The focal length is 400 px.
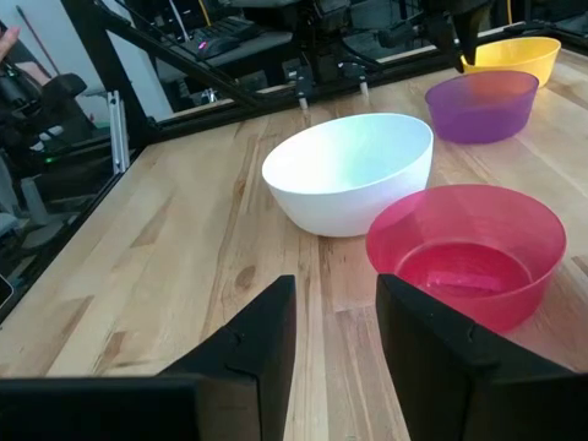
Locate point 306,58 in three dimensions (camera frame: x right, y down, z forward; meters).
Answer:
(0.022, -0.273, 0.670)

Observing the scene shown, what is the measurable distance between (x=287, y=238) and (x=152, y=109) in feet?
1.772

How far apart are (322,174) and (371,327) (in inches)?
8.05

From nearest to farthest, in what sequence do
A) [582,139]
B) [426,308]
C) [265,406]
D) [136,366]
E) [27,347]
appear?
[265,406] < [426,308] < [136,366] < [27,347] < [582,139]

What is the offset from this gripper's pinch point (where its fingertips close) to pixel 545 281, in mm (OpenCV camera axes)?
(120, 13, 97)

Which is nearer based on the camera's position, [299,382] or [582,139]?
[299,382]

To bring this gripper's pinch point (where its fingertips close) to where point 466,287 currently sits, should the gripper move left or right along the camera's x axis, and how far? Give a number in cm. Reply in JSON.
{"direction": "right", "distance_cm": 10.4}

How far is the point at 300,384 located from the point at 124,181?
0.490m

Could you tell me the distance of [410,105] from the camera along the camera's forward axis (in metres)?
0.576

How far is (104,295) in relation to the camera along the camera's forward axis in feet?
1.230

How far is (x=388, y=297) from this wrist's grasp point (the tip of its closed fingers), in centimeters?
2.0

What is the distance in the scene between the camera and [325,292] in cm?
30.2

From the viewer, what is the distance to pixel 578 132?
39.4cm

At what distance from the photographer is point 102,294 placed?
37.8 cm

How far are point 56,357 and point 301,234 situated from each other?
22.6 cm

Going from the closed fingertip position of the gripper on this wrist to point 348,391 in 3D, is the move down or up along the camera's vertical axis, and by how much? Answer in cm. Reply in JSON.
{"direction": "down", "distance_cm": 8.0}

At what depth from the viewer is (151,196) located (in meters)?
0.545

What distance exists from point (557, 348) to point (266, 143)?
0.467 m

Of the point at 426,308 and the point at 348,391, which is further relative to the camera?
the point at 348,391

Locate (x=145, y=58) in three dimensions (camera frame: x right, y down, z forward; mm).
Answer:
(-292, -319, 786)

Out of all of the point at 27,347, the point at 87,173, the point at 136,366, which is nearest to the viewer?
the point at 136,366

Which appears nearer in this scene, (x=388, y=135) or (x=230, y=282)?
(x=230, y=282)

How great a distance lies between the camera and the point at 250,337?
0.069 metres

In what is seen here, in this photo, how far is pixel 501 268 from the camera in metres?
0.271

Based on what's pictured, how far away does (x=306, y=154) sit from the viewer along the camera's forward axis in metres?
0.421

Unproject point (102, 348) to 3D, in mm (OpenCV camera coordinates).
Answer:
(-151, 101, 315)

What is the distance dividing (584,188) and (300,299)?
25.3cm
